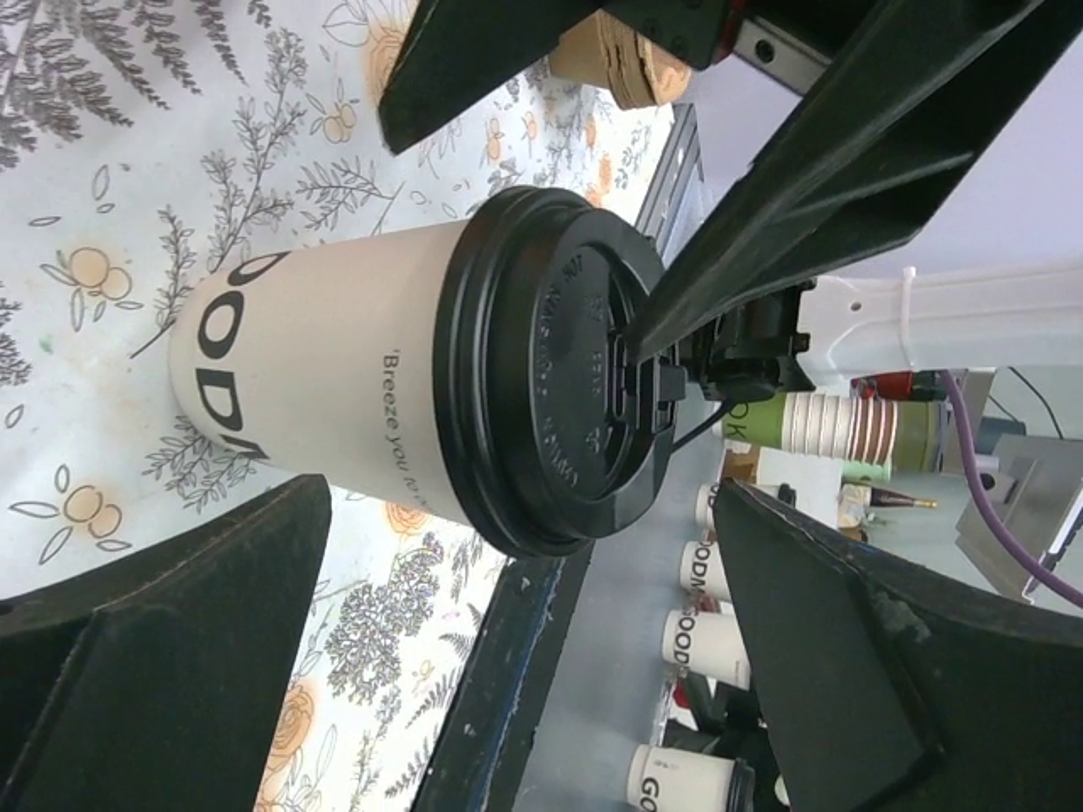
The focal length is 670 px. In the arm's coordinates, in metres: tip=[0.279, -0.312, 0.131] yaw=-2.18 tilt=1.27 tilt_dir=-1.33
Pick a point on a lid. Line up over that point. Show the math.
Lid: pixel (554, 427)
Where the gripper would land: (522, 492)
Error right in the image ≈ -0.007 m (measured parallel to the ground, though from here the point appears right of the landing spot)
Error up in the image ≈ 0.016 m
Image right, in the arm's axes = (cos(yaw), sin(yaw)) = (cos(-2.18), sin(-2.18)) = (-0.572, -0.820)
Image up, in the arm's axes = (-sin(yaw), cos(yaw)) = (0.820, -0.572)
Move = error right · image right + error up · image up = -0.007 · (-0.572, -0.820) + 0.016 · (0.820, -0.572) = (0.017, -0.003) m
Target = tip + move = (0.279, -0.312) + (0.017, -0.003) = (0.296, -0.315) m
Distance to move = √(0.017² + (-0.003)²) = 0.017 m
Lined up before the move (within 0.02 m)? 0.017 < 0.02, so yes
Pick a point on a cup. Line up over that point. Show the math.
Cup: pixel (415, 364)
Where the gripper would land: (522, 492)
Error right in the image ≈ -0.019 m
Error up in the image ≈ 0.028 m
Image right, in the arm's axes = (cos(yaw), sin(yaw)) = (cos(-2.18), sin(-2.18)) = (-0.572, -0.820)
Image up, in the arm's axes = (-sin(yaw), cos(yaw)) = (0.820, -0.572)
Move = error right · image right + error up · image up = -0.019 · (-0.572, -0.820) + 0.028 · (0.820, -0.572) = (0.034, 0.000) m
Target = tip + move = (0.279, -0.312) + (0.034, 0.000) = (0.313, -0.312) m
Distance to move = √(0.034² + 0.000²) = 0.034 m
Lined up before the move (within 0.02 m)? 0.034 ≥ 0.02, so no
